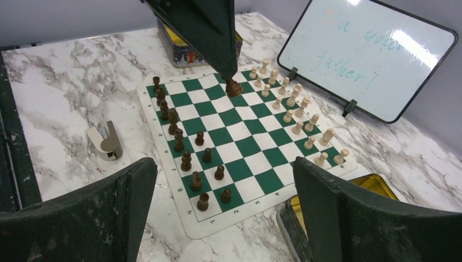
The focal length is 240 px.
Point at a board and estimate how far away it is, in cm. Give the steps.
Location: (368, 51)
Opposite edges: (303, 13), (426, 81)
Size in the image = √((426 - 303)² + (81 - 13)²) = 141 px
Physical size ≈ 29.6 cm
Depth = focal length · physical size / size in the image = 240 · 29.6 / 141 = 50.4 cm
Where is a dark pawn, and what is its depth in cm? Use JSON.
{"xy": [187, 155], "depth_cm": 35.0}
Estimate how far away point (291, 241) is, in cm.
31.6
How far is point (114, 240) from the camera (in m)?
0.097
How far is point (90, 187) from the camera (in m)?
0.096
